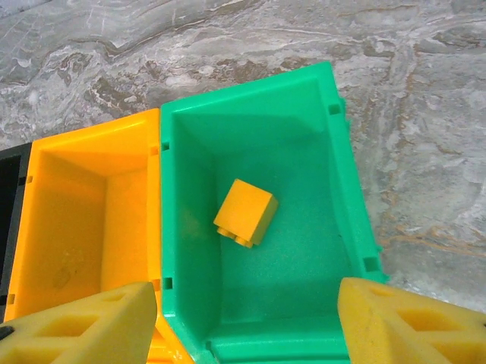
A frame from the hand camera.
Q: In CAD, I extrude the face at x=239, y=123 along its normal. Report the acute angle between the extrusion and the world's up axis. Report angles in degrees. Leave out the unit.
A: 85
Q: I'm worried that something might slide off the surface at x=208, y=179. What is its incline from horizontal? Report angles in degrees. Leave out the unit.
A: 86
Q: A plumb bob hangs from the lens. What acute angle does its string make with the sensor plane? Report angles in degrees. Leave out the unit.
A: 66
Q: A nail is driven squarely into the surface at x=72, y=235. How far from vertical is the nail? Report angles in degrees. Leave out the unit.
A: 90
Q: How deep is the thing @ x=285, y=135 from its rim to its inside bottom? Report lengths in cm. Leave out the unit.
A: 7.8
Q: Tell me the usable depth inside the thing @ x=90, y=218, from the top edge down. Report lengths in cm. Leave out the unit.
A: 8.0
